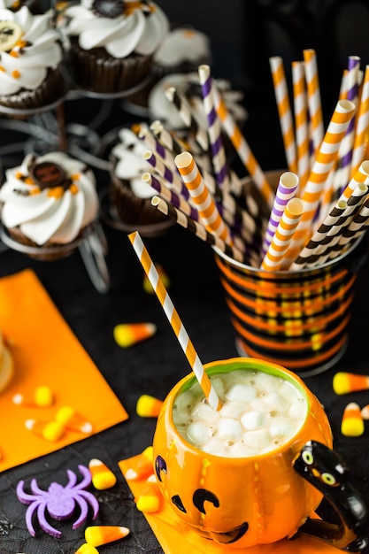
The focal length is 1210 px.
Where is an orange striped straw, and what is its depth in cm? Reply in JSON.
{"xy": [174, 319], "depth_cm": 75.0}
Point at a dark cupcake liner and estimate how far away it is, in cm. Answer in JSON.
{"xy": [106, 70], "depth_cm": 93.7}
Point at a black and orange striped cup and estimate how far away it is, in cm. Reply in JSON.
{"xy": [292, 311], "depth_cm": 85.3}
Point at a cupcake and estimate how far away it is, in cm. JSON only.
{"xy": [133, 185], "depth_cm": 96.4}
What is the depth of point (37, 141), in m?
1.106
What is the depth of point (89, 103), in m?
1.168
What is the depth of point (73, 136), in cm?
111.6
